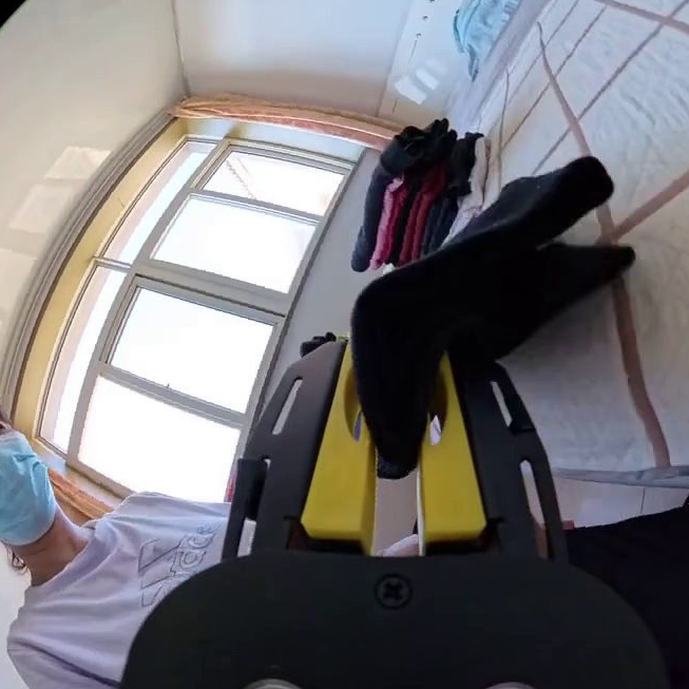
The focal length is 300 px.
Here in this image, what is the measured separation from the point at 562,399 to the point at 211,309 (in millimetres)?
2087

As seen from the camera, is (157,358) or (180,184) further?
(180,184)

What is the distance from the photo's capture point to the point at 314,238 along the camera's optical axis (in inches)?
78.64

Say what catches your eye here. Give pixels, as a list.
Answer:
- window (179,319)

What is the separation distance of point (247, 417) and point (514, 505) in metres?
1.786

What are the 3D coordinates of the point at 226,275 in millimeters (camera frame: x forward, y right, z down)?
(1992, -830, -478)

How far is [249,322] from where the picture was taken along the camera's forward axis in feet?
6.339

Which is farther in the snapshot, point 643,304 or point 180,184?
point 180,184

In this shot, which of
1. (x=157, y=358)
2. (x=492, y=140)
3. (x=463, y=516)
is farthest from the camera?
(x=157, y=358)

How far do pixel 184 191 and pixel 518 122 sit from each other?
269.2 centimetres

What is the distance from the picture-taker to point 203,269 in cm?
201.3

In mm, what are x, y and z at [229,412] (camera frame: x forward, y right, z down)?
(1729, -711, 392)

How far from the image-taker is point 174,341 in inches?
73.56

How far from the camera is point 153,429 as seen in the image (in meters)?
1.685

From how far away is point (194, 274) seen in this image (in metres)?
1.988

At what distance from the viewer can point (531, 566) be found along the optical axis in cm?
3.8

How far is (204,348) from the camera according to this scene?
186.3 centimetres

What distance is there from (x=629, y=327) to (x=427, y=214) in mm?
542
